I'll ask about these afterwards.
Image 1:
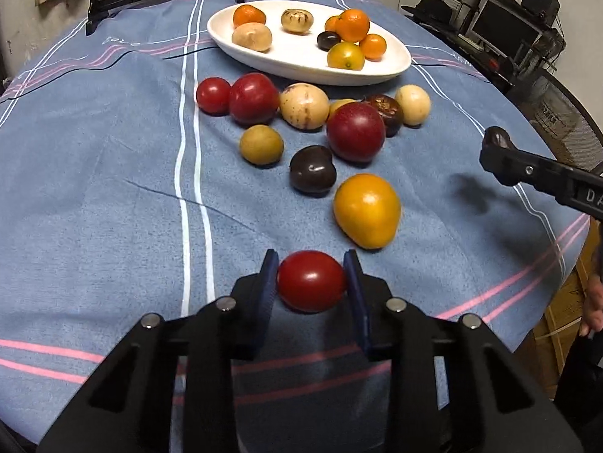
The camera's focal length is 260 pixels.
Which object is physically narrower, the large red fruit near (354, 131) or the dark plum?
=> the dark plum
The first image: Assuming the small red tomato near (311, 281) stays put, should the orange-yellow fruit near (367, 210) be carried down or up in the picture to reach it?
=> down
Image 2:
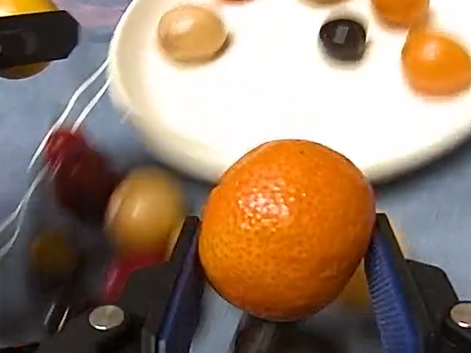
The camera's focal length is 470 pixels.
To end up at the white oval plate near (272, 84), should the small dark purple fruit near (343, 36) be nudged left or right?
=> left
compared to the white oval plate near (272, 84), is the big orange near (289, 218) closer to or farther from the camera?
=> closer
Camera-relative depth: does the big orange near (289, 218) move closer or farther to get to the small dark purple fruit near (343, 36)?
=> farther
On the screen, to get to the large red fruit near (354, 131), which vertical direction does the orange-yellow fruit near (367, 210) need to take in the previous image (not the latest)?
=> up
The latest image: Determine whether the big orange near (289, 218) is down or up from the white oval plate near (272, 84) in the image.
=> down
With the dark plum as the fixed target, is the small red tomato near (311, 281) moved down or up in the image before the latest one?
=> up
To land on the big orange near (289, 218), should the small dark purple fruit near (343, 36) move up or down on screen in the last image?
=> down
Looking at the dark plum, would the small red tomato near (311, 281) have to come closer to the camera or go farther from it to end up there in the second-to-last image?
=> farther
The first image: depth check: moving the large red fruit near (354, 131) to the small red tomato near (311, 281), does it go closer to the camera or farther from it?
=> closer
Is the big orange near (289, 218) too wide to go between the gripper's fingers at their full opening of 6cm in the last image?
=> no
